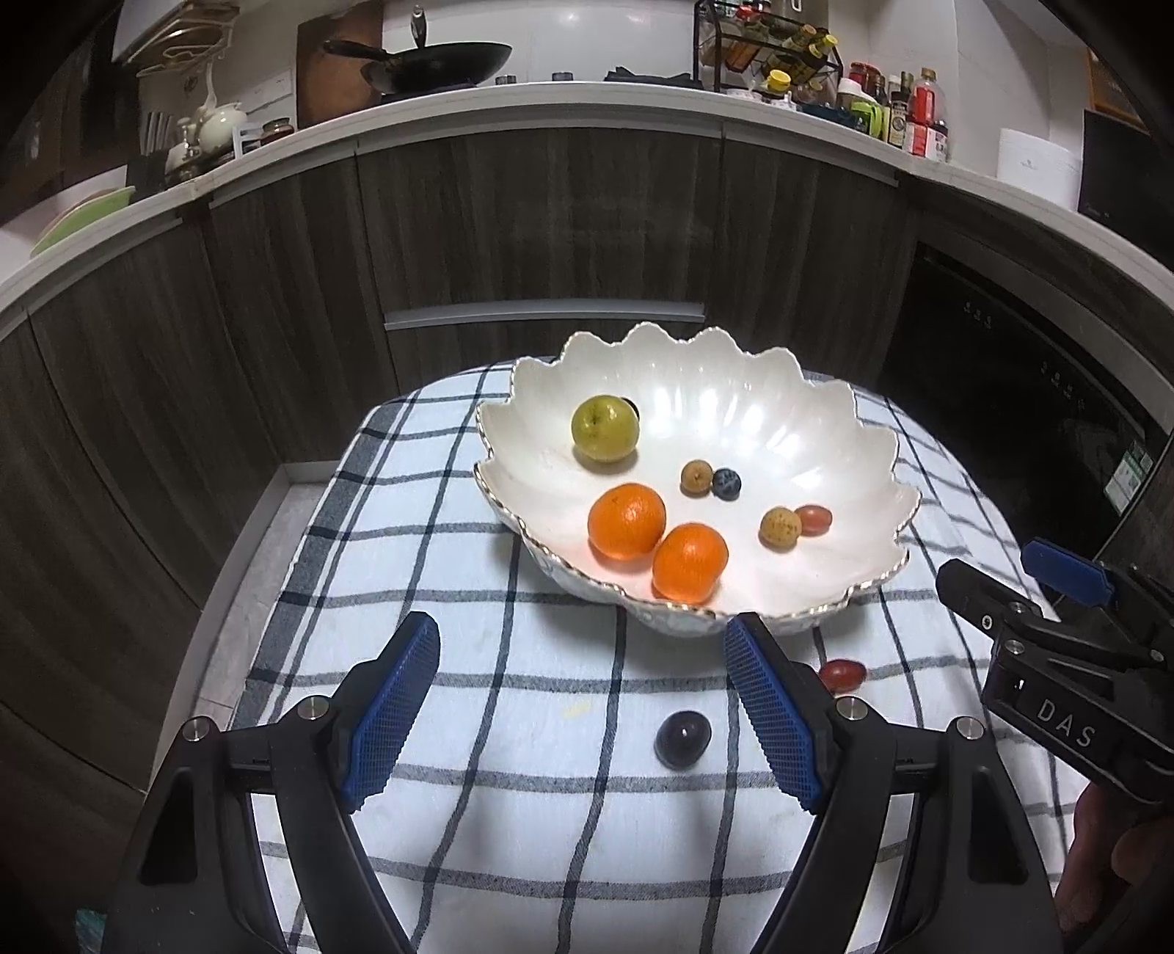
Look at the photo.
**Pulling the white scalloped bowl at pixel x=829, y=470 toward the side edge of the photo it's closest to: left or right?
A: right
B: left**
A

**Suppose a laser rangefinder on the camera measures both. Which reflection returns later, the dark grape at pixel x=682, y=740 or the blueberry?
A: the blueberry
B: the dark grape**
A

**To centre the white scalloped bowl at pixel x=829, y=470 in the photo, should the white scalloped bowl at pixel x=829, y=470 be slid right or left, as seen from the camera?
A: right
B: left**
B

